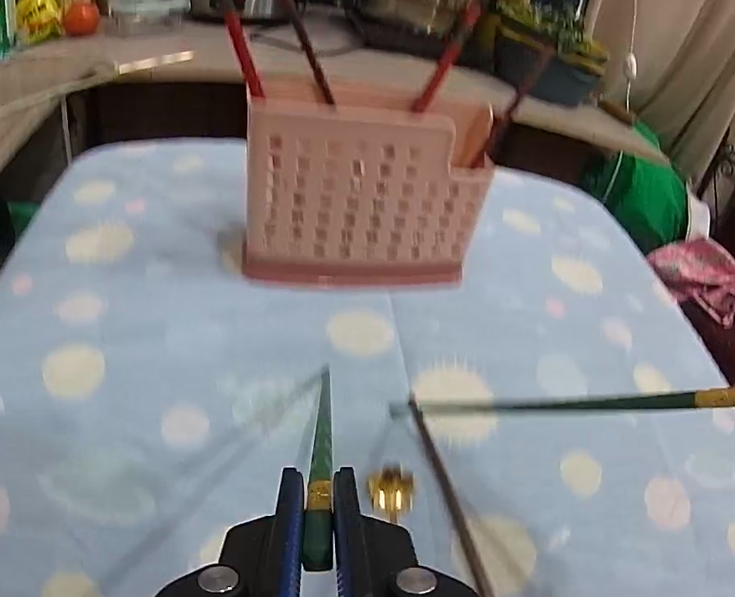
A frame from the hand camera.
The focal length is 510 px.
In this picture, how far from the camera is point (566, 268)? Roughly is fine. 49cm.
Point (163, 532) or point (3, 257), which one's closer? Point (163, 532).
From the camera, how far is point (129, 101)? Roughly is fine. 77cm.
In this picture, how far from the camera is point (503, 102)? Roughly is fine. 82cm.
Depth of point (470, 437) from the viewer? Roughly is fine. 31cm.
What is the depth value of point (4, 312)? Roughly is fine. 31cm.
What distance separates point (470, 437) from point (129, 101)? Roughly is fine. 79cm.
